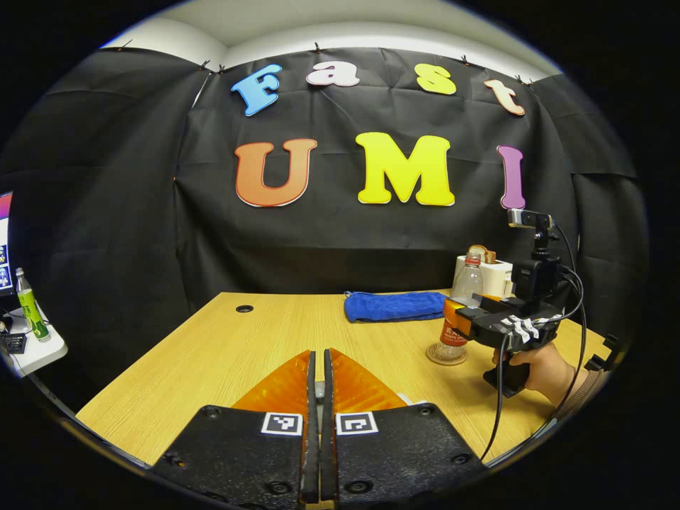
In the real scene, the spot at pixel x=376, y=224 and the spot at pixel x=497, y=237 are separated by 0.483 m, point to point.
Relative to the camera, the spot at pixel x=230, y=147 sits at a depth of 0.714 m.
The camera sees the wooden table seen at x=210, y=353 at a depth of 0.351 m.
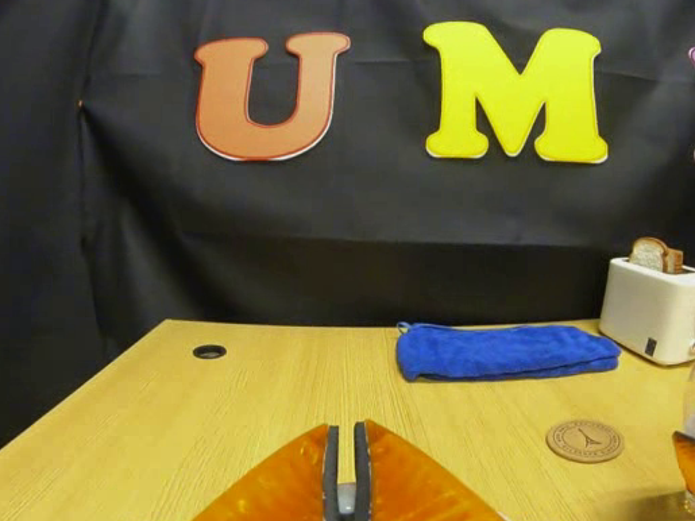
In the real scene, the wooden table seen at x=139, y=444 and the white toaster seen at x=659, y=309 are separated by 0.711 m, point to point.
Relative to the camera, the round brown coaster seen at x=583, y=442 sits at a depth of 0.374 m.
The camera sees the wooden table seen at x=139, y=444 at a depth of 0.372 m.
